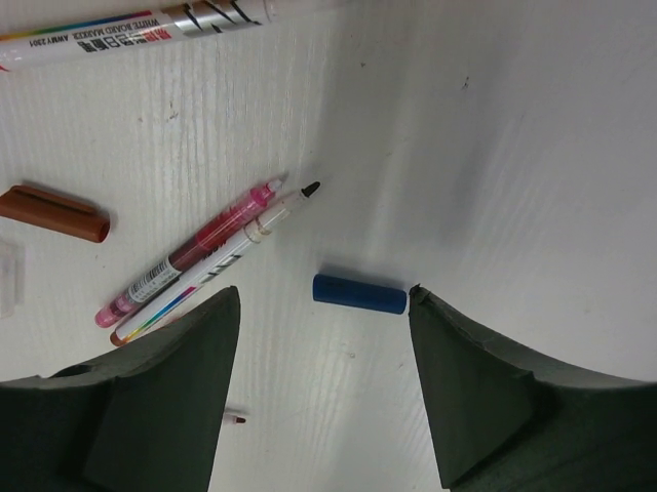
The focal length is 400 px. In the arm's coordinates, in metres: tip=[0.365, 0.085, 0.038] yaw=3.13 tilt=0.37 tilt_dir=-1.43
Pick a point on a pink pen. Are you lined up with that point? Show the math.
Pink pen: pixel (252, 204)
Where the gripper would land: (327, 254)
Offset right in the image ≈ -0.029 m
Offset up in the image ≈ 0.026 m
Image right, in the arm's axes = (cos(yaw), sin(yaw)) = (cos(3.13), sin(3.13)) = (-1.000, 0.012)
Image up, in the arm's axes = (-sin(yaw), cos(yaw)) = (-0.012, -1.000)
Move = offset right · image right + offset up · image up = -0.029 · (-1.000, 0.012) + 0.026 · (-0.012, -1.000) = (0.029, -0.026) m
Target = tip + move = (0.365, 0.085) + (0.029, -0.026) = (0.394, 0.059) m
Distance to move = √(0.029² + (-0.026)²) = 0.039 m
Lined up (within 0.02 m)? 0.039 ≥ 0.02, so no
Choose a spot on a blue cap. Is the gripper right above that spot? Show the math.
Blue cap: pixel (330, 289)
Where the gripper would land: (327, 254)
Offset right in the image ≈ 0.001 m
Offset up in the image ≈ -0.013 m
Image right, in the arm's axes = (cos(yaw), sin(yaw)) = (cos(3.13), sin(3.13)) = (-1.000, 0.012)
Image up, in the arm's axes = (-sin(yaw), cos(yaw)) = (-0.012, -1.000)
Move = offset right · image right + offset up · image up = 0.001 · (-1.000, 0.012) + (-0.013) · (-0.012, -1.000) = (-0.001, 0.013) m
Target = tip + move = (0.365, 0.085) + (-0.001, 0.013) = (0.364, 0.098) m
Distance to move = √((-0.001)² + 0.013²) = 0.013 m
Lined up (within 0.02 m)? 0.013 < 0.02, so yes
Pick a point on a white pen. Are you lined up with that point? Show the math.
White pen: pixel (192, 281)
Where the gripper would land: (327, 254)
Offset right in the image ≈ -0.059 m
Offset up in the image ≈ -0.011 m
Image right, in the arm's axes = (cos(yaw), sin(yaw)) = (cos(3.13), sin(3.13)) = (-1.000, 0.012)
Image up, in the arm's axes = (-sin(yaw), cos(yaw)) = (-0.012, -1.000)
Move = offset right · image right + offset up · image up = -0.059 · (-1.000, 0.012) + (-0.011) · (-0.012, -1.000) = (0.059, 0.010) m
Target = tip + move = (0.365, 0.085) + (0.059, 0.010) = (0.424, 0.095) m
Distance to move = √(0.059² + 0.010²) = 0.060 m
Lined up (within 0.02 m)? 0.060 ≥ 0.02, so no
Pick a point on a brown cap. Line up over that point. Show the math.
Brown cap: pixel (24, 204)
Where the gripper would land: (327, 254)
Offset right in the image ≈ -0.123 m
Offset up in the image ≈ 0.024 m
Image right, in the arm's axes = (cos(yaw), sin(yaw)) = (cos(3.13), sin(3.13)) = (-1.000, 0.012)
Image up, in the arm's axes = (-sin(yaw), cos(yaw)) = (-0.012, -1.000)
Move = offset right · image right + offset up · image up = -0.123 · (-1.000, 0.012) + 0.024 · (-0.012, -1.000) = (0.123, -0.025) m
Target = tip + move = (0.365, 0.085) + (0.123, -0.025) = (0.488, 0.060) m
Distance to move = √(0.123² + (-0.025)²) = 0.126 m
Lined up before the move (within 0.02 m)? 0.126 ≥ 0.02, so no
